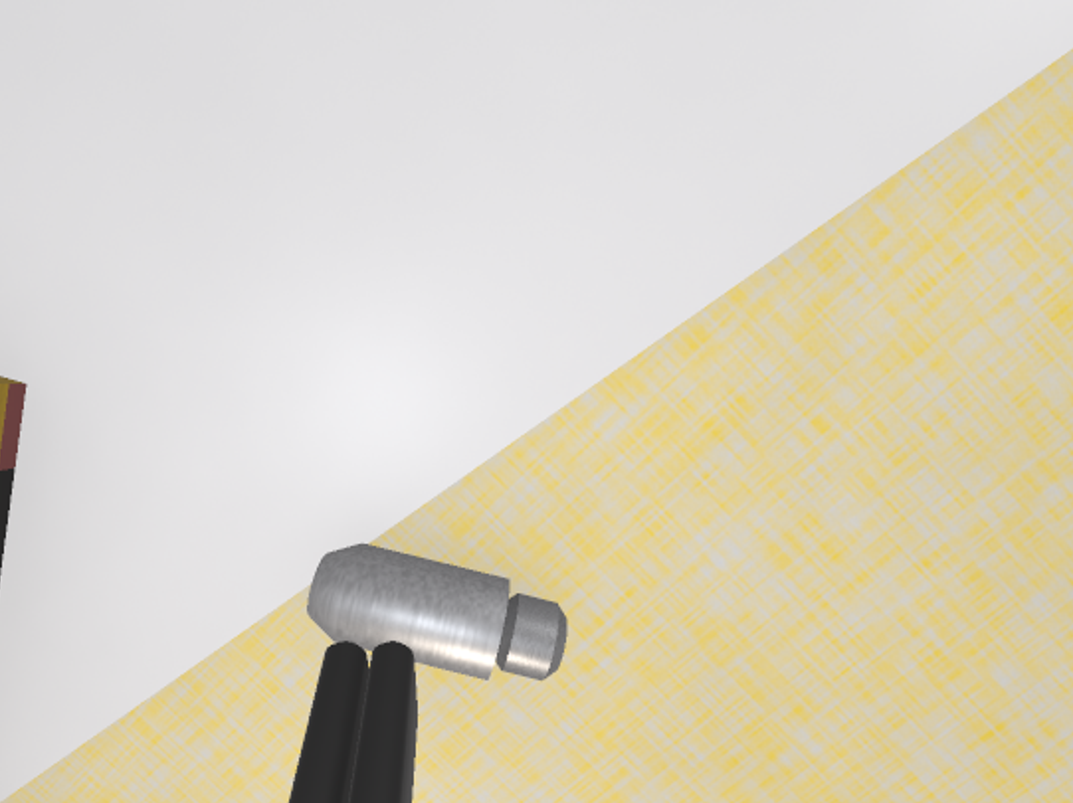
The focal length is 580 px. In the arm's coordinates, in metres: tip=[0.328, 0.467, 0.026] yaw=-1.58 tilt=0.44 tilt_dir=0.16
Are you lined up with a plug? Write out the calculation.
Plug: at (436, 614)
Going straight down, the gripper lands at: (393, 637)
Gap right in the picture ≈ 0.009 m
Gap up in the picture ≈ 0.005 m
Picture right, in the arm's axes = (cos(yaw), sin(yaw)) = (cos(-1.58), sin(-1.58)) = (-0.009, -1.000)
Picture up, in the arm's axes = (-sin(yaw), cos(yaw)) = (1.000, -0.009)
Move = gap right × picture right + gap up × picture up = 0.009 × (-0.009, -1.000) + 0.005 × (1.000, -0.009) = (0.005, -0.009) m
Goal = tip + move = (0.328, 0.467) + (0.005, -0.009) = (0.333, 0.458) m
Distance to move = √(0.005² + (-0.009)²) = 0.010 m
Lined up (within 0.02 m)? 0.010 < 0.02, so yes
